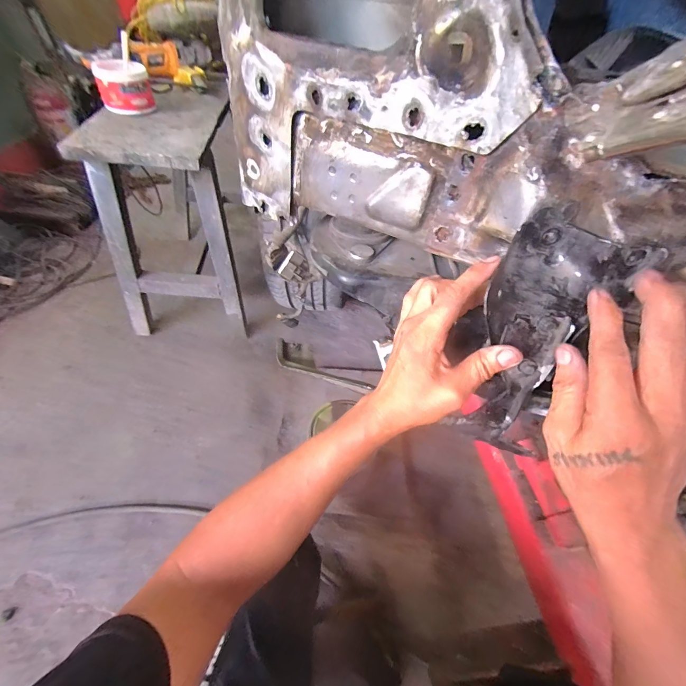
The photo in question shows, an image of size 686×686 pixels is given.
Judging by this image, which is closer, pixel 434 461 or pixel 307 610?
pixel 307 610

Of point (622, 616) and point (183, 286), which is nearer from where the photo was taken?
point (622, 616)

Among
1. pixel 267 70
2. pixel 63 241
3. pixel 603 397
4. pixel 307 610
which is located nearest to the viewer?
pixel 603 397

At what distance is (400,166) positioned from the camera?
27.9cm

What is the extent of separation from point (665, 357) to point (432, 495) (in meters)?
0.768

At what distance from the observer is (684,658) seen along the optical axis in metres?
0.193

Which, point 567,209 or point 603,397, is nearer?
point 603,397

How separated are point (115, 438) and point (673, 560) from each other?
1066mm

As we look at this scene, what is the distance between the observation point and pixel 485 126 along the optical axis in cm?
22.7

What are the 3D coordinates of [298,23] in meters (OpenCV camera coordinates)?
(-0.047, -0.344, 0.351)

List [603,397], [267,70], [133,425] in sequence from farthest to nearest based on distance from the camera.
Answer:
[133,425] > [267,70] > [603,397]

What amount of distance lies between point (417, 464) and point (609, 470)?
0.716 meters

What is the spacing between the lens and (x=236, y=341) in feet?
3.752

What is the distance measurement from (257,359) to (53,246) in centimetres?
110.6

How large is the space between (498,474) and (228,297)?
2.828ft

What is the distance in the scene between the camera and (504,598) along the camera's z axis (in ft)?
2.460

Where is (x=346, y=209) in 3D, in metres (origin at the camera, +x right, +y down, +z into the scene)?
(0.003, -0.136, 0.331)

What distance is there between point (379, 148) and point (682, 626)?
0.389m

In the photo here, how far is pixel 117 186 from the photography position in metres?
0.754

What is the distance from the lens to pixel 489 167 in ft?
0.804

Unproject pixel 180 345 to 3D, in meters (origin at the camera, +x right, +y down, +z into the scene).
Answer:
(-0.560, 0.010, 1.125)

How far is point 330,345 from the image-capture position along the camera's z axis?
1.140 meters

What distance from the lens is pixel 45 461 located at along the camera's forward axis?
837 mm
